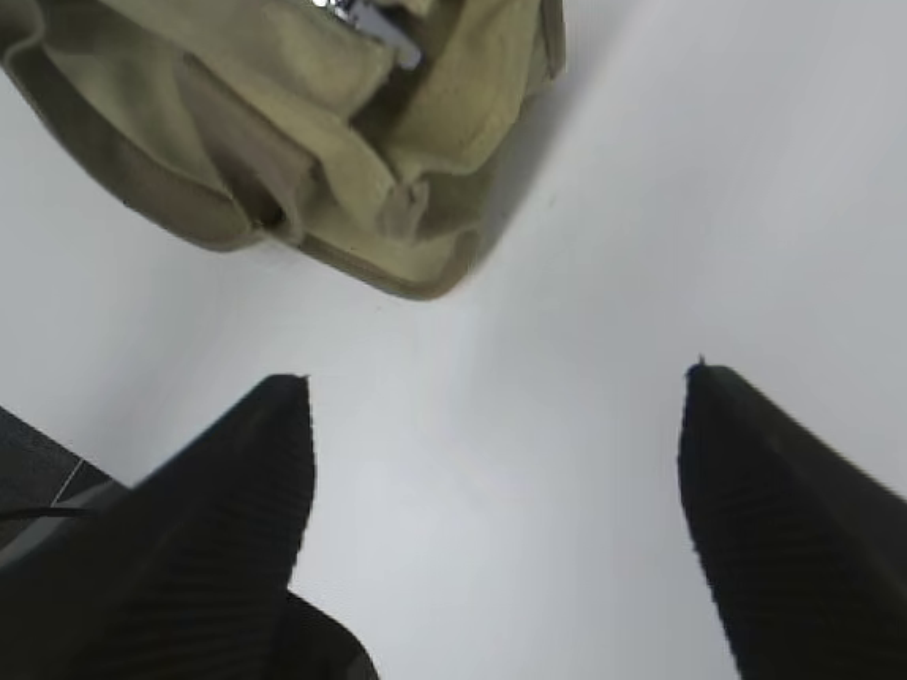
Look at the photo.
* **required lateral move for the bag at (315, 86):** left
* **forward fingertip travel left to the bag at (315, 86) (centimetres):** 13
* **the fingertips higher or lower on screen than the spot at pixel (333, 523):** higher
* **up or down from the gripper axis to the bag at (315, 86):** up
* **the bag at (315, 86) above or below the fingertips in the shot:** above
